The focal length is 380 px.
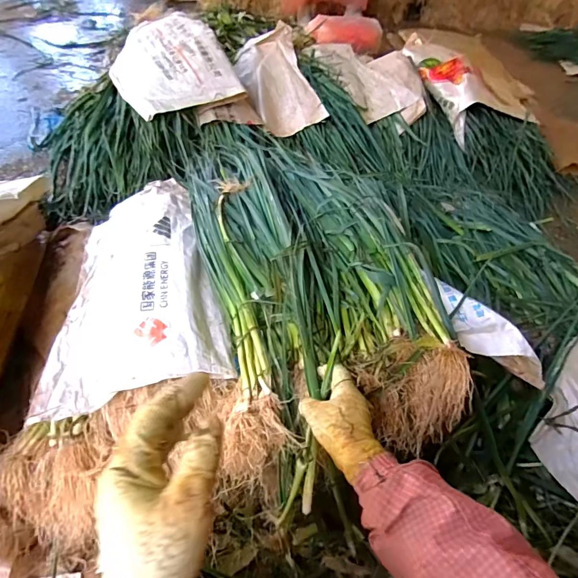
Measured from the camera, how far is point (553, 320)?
0.832m

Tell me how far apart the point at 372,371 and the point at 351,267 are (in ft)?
0.679

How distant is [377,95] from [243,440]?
1.325 meters

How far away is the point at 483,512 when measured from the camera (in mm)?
328

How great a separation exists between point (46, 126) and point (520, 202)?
1.655 meters

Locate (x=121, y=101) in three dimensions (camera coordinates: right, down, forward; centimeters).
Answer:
(-48.7, -54.2, 110.7)

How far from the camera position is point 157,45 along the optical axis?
1155mm

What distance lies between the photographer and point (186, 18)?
1.190 meters

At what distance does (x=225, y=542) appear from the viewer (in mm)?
630

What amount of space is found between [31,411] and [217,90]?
0.950m

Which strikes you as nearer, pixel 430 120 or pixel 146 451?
pixel 146 451

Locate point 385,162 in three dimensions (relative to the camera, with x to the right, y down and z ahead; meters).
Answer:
(0.315, -0.413, 1.248)

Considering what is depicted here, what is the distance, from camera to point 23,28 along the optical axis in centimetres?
202.6

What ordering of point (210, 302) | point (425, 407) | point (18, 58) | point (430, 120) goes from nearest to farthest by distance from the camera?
point (425, 407) → point (210, 302) → point (430, 120) → point (18, 58)

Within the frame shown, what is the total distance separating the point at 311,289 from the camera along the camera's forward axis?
61.6cm

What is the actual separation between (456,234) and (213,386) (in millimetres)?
764

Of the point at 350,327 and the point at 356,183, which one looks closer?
the point at 350,327

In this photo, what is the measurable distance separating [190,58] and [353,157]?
1.839 ft

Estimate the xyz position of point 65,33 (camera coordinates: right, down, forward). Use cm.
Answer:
(-116.1, -133.1, 198.8)

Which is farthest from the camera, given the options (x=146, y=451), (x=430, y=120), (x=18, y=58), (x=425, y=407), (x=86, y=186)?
(x=18, y=58)

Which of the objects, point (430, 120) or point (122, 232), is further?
point (430, 120)

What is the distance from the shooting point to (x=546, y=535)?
679 mm

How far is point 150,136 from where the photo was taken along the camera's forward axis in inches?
40.72
